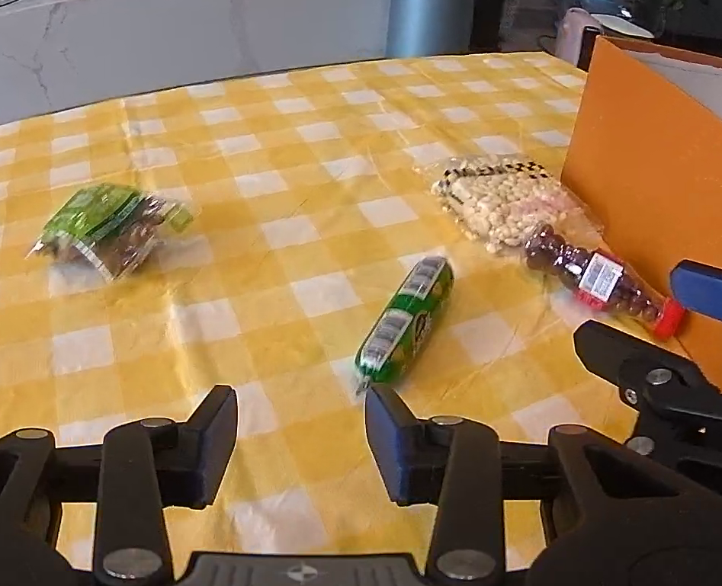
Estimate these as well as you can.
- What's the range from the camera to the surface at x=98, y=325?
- 10.3 in
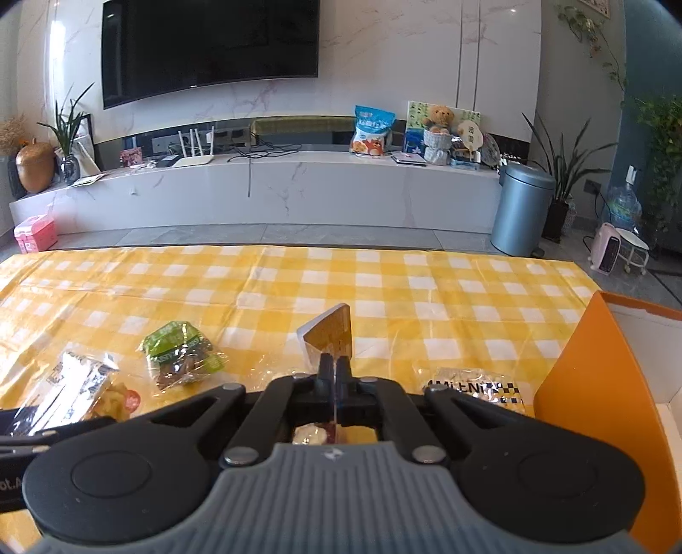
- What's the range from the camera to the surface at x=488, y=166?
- 56.1 in
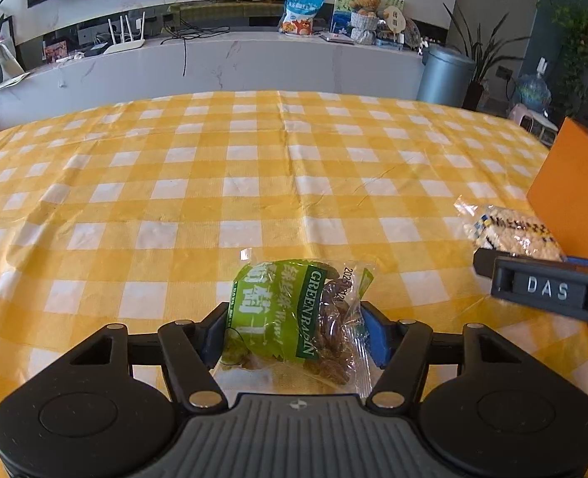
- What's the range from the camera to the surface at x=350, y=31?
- 53.8 in
